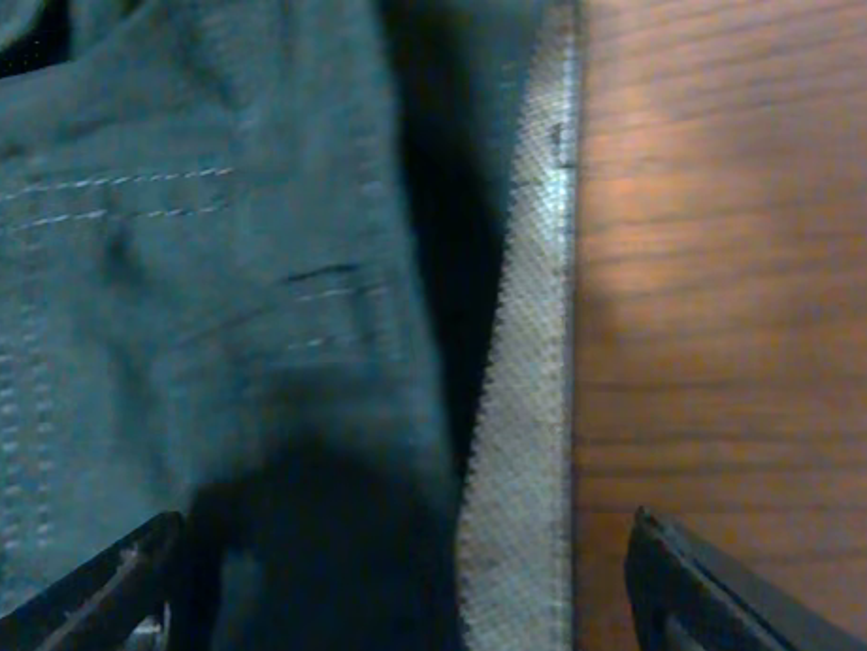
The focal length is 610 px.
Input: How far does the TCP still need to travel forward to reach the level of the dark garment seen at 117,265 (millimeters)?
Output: 50
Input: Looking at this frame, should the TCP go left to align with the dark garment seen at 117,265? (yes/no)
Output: yes
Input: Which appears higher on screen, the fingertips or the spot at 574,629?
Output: the fingertips
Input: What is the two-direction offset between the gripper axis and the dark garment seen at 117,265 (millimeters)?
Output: 60 to the left, 32 up
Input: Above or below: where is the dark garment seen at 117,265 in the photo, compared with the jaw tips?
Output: above
